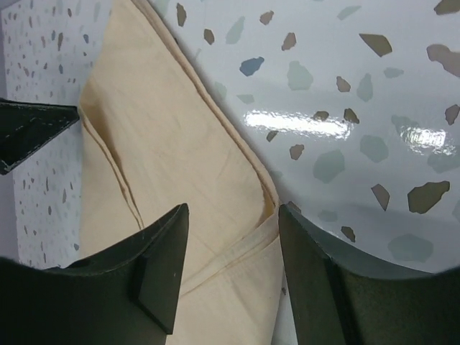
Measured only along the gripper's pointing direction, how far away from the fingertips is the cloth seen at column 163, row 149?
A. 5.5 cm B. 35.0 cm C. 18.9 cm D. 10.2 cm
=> D. 10.2 cm
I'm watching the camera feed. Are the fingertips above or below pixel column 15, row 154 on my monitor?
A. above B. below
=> B. below
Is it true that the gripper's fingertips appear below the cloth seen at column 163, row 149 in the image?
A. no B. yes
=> B. yes
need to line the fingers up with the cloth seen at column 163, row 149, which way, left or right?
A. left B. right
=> A. left
